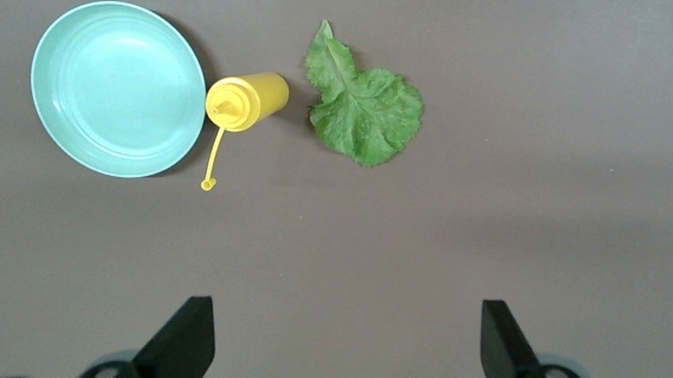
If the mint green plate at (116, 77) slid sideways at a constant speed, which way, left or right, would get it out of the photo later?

right

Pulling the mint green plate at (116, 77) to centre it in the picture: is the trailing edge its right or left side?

left

